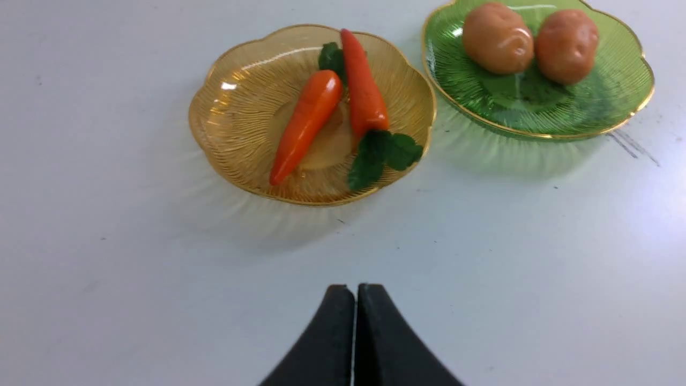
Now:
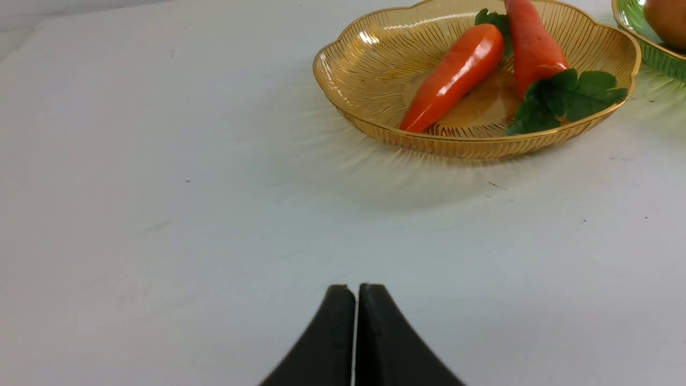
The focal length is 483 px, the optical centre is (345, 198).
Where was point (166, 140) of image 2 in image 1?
[68, 197]
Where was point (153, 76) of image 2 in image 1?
[29, 117]
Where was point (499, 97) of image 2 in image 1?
[342, 132]
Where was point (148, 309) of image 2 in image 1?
[104, 365]
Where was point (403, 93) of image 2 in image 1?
[268, 130]
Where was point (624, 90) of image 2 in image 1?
[421, 147]
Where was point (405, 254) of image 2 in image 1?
[284, 291]
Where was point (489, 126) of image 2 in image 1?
[336, 166]
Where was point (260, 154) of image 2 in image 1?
[157, 206]
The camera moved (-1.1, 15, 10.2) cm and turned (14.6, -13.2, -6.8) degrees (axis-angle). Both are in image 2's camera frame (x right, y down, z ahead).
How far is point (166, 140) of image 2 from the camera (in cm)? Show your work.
Same point in image 1: (68, 197)
Lens distortion: small
Corrected for the turn = (68, 197) rotated by (-14.6, 13.2, 6.8) degrees = (191, 292)
Shift in y = 292 - 140 = 152 px
Pixels from centre = 292 - 198 = 94 px
Depth = (focal length × move down - pixels from centre × move ahead) / shift = (483 × 15 - 94 × 10.2) / 152 = (7245 - 958.8) / 152 = 6286.2 / 152 = 41.4 cm
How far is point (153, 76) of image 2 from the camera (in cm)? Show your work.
Same point in image 1: (29, 117)
Lens distortion: small
Corrected for the turn = (29, 117) rotated by (-14.6, 13.2, 6.8) degrees = (176, 217)
Shift in y = 217 - 76 = 141 px
Pixels from centre = 217 - 198 = 19 px
Depth = (focal length × move down - pixels from centre × move ahead) / shift = (483 × 15 - 19 × 10.2) / 141 = (7245 - 193.8) / 141 = 7051.2 / 141 = 50.0 cm
